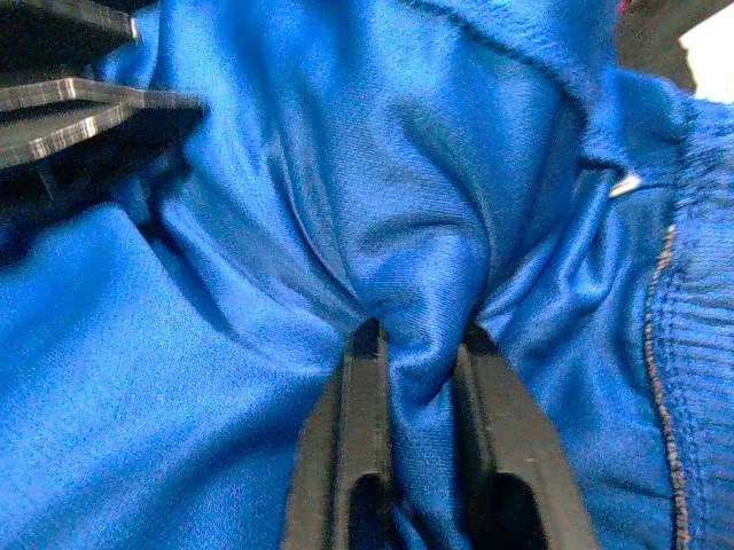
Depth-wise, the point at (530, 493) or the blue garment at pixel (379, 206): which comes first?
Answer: the point at (530, 493)
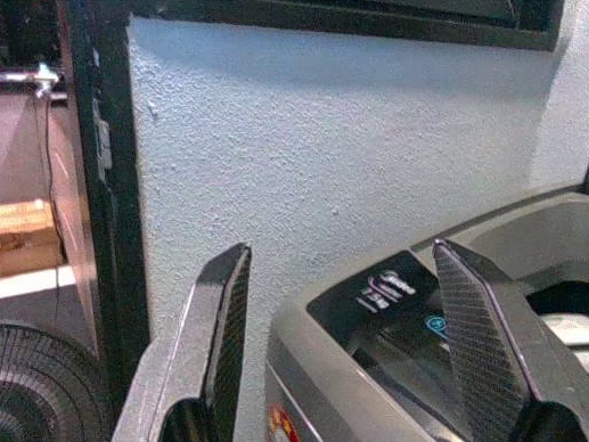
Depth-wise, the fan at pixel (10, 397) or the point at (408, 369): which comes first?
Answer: the point at (408, 369)
